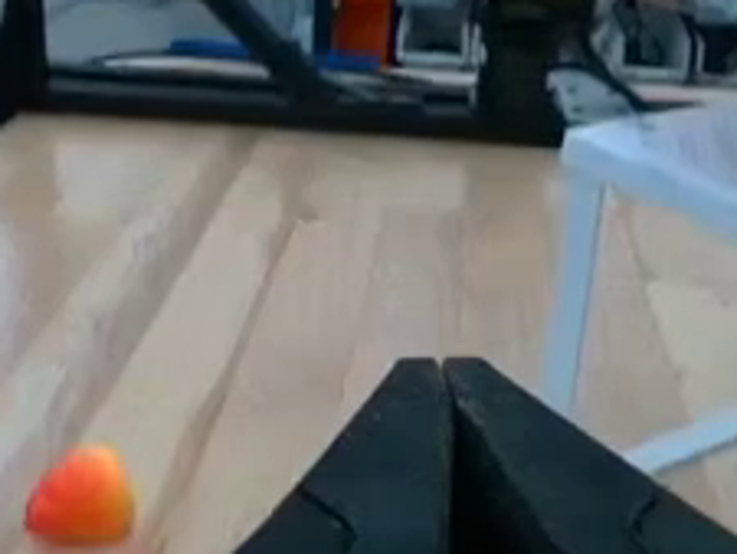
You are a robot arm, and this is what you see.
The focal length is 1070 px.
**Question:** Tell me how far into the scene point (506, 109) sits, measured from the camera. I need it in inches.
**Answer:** 29.2 inches

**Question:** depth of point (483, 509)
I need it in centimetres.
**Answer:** 8.5 centimetres

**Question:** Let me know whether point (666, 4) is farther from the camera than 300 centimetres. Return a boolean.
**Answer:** false

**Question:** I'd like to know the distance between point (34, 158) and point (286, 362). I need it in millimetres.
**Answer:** 311 millimetres

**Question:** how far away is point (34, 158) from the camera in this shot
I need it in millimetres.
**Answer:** 689 millimetres

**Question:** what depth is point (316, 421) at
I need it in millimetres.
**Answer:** 425 millimetres

